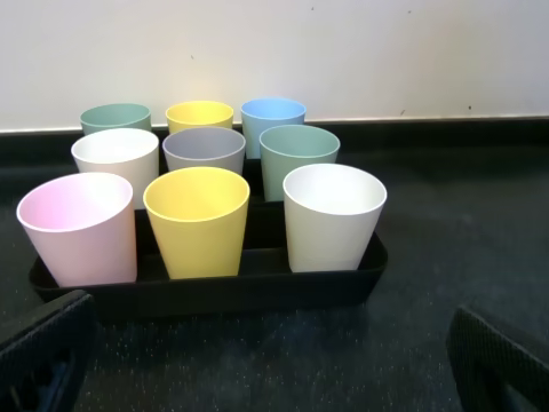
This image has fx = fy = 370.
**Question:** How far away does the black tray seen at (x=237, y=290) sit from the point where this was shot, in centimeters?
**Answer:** The depth is 27.3 centimeters.

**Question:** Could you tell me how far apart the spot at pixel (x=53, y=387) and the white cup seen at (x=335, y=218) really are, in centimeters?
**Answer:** They're about 19.1 centimeters apart.

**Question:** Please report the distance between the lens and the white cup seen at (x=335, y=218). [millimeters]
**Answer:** 246 millimeters from the camera.

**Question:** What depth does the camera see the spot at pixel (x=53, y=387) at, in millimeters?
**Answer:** The depth is 81 millimeters.

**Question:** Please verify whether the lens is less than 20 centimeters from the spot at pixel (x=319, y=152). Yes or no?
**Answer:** no

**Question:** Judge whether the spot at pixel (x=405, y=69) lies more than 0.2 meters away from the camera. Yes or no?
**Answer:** yes

